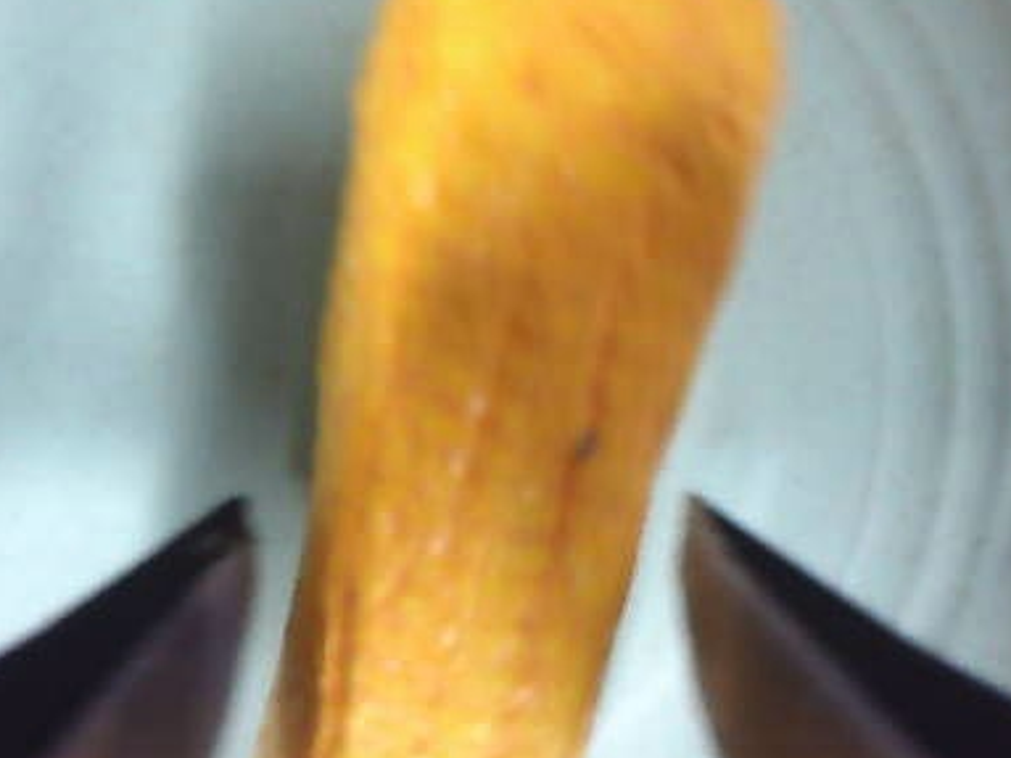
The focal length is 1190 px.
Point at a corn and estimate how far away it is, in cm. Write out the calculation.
Location: (529, 410)
Endpoints: (318, 372), (658, 469)
Span in the image = √((658 - 318)² + (469 - 372)²) = 354 px
Real span ≈ 3.5 cm
Depth = focal length × real span / span in the image = 1190 × 3.5 / 354 = 11.8 cm
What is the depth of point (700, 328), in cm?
11.3
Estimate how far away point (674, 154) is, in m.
0.107
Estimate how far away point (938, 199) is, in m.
0.144
